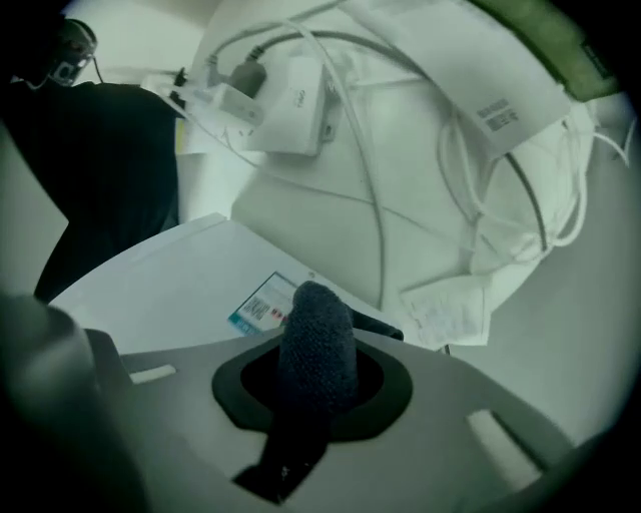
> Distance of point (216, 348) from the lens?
63 millimetres.
